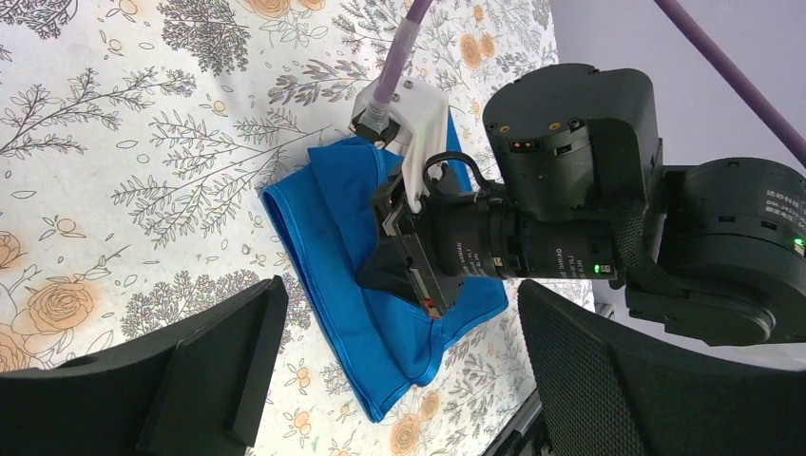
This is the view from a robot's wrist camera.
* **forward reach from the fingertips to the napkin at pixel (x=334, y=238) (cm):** 13.4
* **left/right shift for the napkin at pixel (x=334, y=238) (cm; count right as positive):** -5.7
